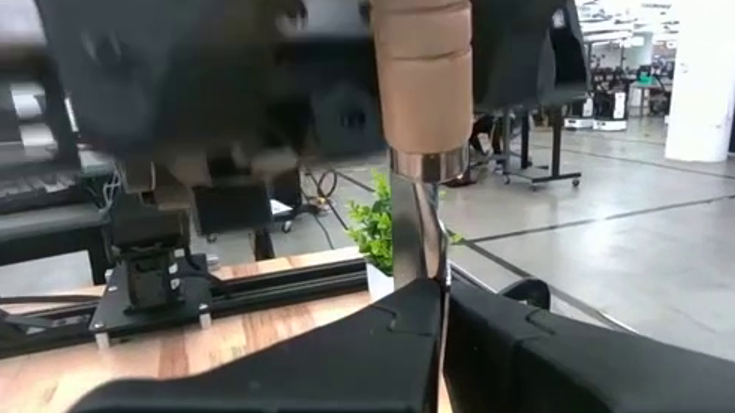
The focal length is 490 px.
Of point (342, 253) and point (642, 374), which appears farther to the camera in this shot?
point (342, 253)

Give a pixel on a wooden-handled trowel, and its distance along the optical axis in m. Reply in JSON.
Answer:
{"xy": [419, 50], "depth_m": 0.078}

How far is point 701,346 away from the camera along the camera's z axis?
1920 millimetres

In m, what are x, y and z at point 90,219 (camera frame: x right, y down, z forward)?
(-0.457, 0.022, 0.825)

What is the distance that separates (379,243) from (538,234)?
3.010 m

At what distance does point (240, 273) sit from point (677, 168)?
5361 mm

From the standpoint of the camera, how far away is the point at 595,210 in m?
3.737

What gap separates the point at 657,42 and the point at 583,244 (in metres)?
3.396

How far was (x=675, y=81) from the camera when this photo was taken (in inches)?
187.58

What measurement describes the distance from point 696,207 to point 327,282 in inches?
160.14

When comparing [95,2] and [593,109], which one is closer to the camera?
[95,2]

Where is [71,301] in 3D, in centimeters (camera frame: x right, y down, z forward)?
(-37.7, 12.1, 63.4)

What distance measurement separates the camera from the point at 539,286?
55.3cm

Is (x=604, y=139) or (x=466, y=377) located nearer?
(x=466, y=377)

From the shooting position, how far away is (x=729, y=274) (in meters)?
2.552

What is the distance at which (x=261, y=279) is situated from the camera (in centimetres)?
64.9

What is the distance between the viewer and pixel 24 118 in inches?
3.88

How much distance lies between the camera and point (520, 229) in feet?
11.147
